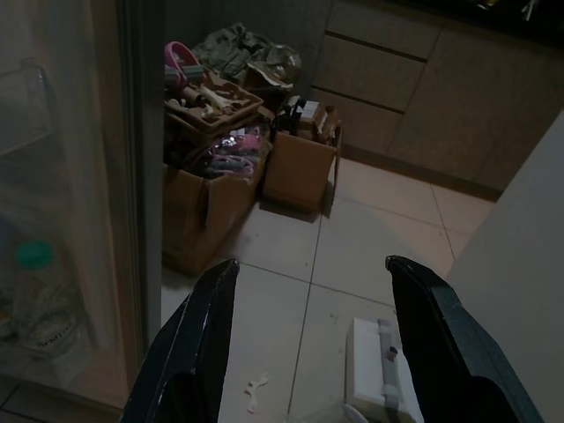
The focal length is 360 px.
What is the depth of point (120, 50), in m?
0.253
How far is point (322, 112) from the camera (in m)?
1.203
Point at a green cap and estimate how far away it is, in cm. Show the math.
Position in the image: (33, 255)
Edge pixels: (34, 241), (34, 270)
Apparent size = 270 - 241 = 29 px
Real size ~ 2.9 cm
Depth = focal length * real size / apparent size = 360 * 2.9 / 29 = 36.0 cm
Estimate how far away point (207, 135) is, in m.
0.818
